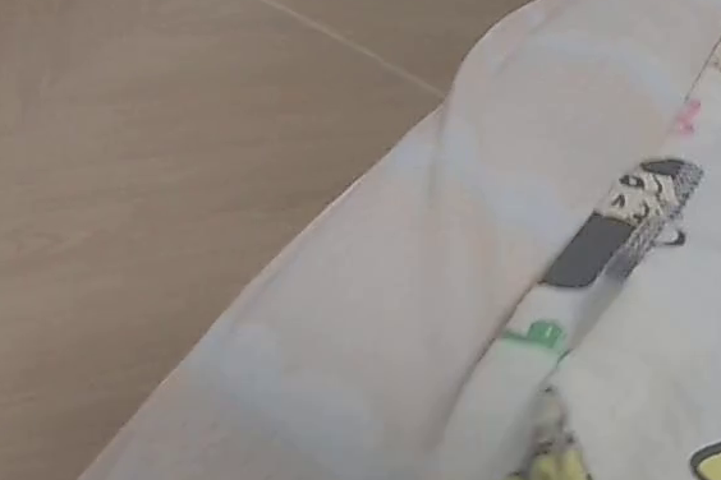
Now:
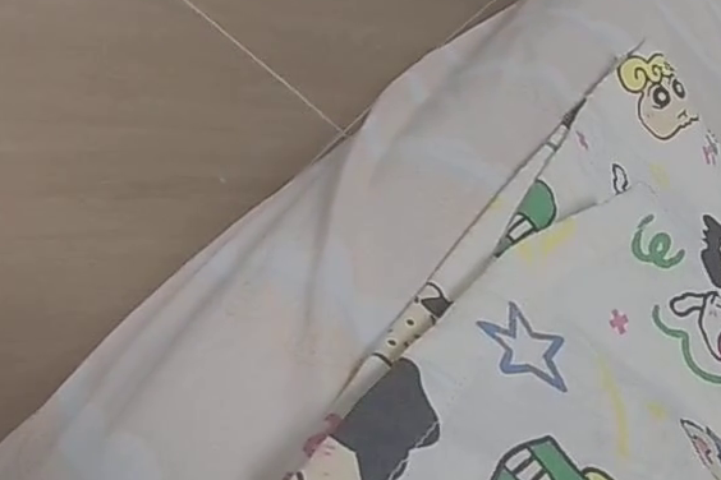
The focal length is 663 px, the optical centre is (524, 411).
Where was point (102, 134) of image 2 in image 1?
[254, 155]
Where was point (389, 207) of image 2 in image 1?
[525, 93]
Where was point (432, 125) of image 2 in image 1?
[559, 24]
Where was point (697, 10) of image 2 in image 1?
out of view
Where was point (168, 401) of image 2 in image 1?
[308, 289]
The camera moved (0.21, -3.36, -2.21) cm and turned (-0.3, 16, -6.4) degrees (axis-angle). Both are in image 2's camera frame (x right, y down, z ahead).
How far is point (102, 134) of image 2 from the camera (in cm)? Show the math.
Same point in image 1: (254, 155)
Lens distortion: too large to triangulate
Estimated depth ~ 53.4 cm
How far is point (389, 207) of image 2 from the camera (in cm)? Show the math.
Same point in image 1: (525, 93)
Lens distortion: too large to triangulate
Estimated depth ~ 20.2 cm
